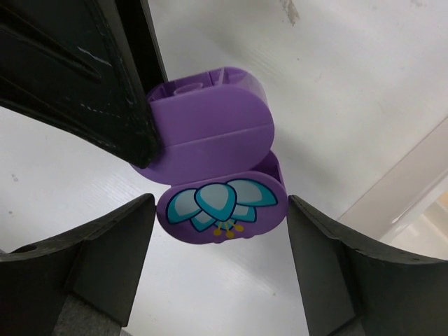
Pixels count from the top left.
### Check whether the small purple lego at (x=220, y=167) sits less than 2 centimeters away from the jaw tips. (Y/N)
N

